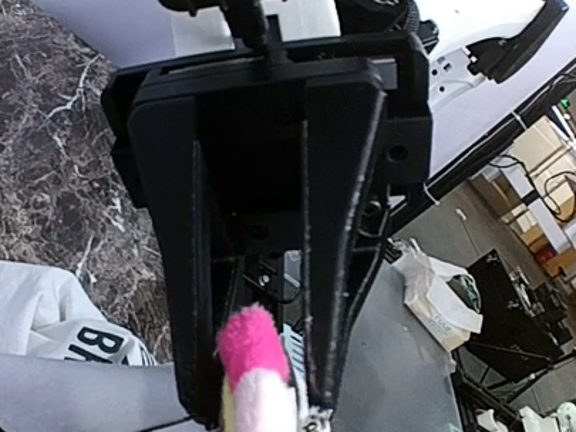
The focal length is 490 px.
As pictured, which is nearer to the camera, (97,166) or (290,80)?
(290,80)

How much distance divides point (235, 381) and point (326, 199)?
0.048 meters

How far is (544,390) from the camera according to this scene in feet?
11.938

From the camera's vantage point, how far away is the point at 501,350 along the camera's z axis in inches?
133.95

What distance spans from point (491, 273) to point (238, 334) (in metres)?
3.993

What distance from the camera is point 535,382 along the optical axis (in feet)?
11.313

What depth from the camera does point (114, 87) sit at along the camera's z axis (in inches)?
5.66

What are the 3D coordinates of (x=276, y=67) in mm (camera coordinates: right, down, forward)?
(-3, -41, 132)

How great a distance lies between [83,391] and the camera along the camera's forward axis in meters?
0.119

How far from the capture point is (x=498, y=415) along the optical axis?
0.884 meters

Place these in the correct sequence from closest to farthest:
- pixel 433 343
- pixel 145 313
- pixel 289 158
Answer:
pixel 289 158 → pixel 145 313 → pixel 433 343

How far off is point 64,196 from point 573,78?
0.770m

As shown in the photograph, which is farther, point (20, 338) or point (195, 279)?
point (20, 338)

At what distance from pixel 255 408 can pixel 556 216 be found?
0.820 meters

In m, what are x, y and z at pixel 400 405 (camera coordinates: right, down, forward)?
(0.162, 0.265, 0.643)

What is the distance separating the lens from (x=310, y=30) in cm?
17.8

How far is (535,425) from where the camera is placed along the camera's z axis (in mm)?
925

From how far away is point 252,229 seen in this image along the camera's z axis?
0.166 metres

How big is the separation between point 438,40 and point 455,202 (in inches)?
200.73

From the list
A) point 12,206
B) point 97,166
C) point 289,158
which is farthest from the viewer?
point 97,166

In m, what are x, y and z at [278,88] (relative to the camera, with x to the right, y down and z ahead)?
(-0.002, -0.034, 0.127)

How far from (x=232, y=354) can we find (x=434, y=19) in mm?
274

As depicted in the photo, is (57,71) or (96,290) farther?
(57,71)
